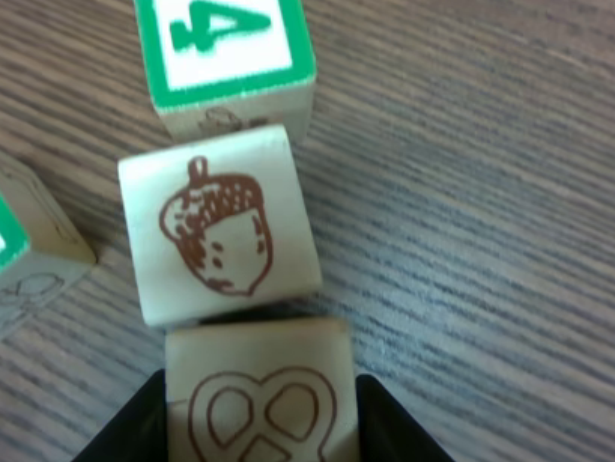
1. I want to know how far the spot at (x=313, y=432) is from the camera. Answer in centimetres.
7.5 centimetres
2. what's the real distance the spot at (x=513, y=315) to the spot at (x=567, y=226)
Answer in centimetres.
2.4 centimetres
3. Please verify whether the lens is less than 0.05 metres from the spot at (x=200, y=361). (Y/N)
N
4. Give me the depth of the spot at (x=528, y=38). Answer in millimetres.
120 millimetres
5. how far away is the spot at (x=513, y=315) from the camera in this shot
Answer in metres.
0.109 metres
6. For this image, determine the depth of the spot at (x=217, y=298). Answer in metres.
0.078 metres
